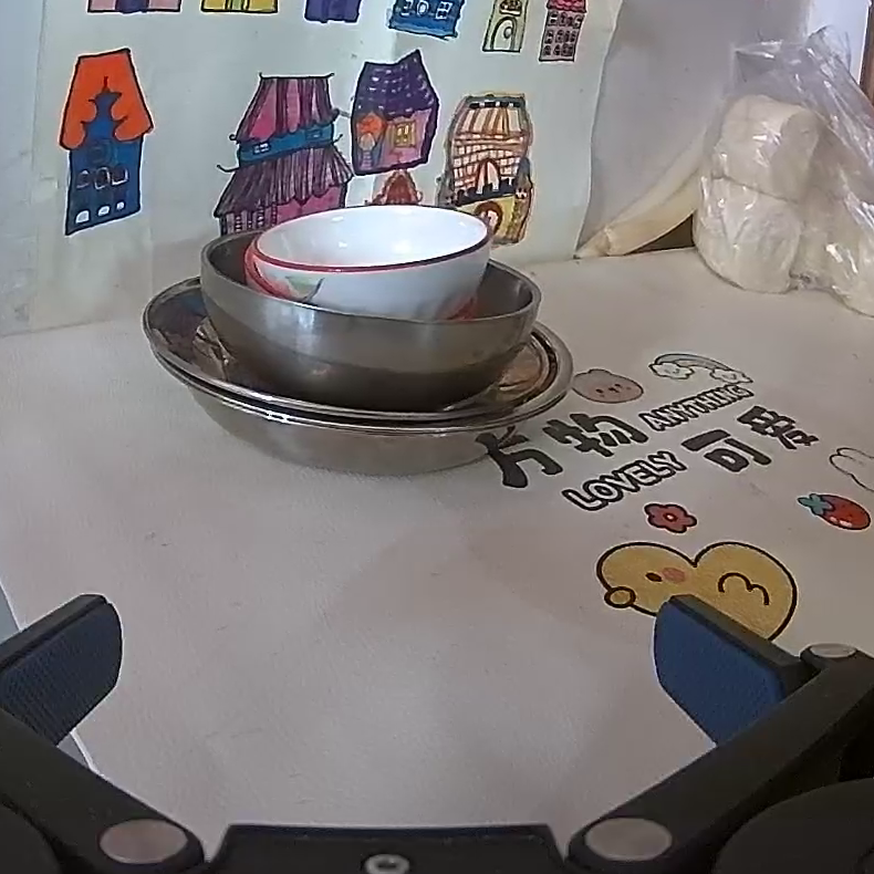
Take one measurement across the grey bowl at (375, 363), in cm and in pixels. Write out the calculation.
Real span ≈ 10.9 cm
Opposite edges: (206, 309), (520, 345)
Span in pixels = √((520 − 206)² + (345 − 309)²) = 316 px
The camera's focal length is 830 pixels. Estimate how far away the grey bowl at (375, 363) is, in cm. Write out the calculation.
Distance = focal length × real span ÷ span in pixels = 830 × 10.9 ÷ 316 = 28.6 cm
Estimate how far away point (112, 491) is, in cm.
26.2
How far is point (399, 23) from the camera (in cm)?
40.8
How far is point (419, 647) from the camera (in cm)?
21.4
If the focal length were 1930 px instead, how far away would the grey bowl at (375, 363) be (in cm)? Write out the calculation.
Distance = focal length × real span ÷ span in pixels = 1930 × 10.9 ÷ 316 = 66.6 cm
